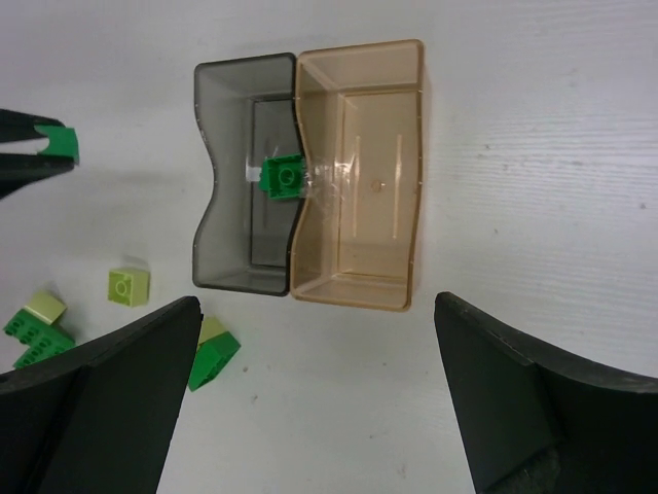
The picture puts the spot at <144, 222> at a depth of 394 mm.
The picture puts the spot at <7, 105> at a depth of 451 mm.
The picture puts the spot at <354, 324> at a depth of 326 mm.
The picture puts the spot at <231, 332> at a depth of 368 mm.
